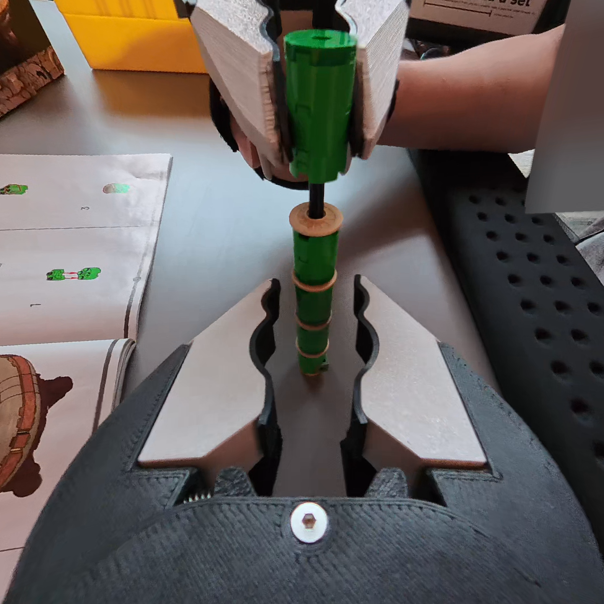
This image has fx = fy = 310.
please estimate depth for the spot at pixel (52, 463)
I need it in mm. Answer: 142 mm
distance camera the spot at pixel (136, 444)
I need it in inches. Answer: 2.7 in
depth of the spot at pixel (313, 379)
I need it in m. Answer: 0.177 m
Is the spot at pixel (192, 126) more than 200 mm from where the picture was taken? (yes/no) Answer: Yes
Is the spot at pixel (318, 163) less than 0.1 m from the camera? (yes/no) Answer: Yes
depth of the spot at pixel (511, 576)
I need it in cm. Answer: 4.2 cm
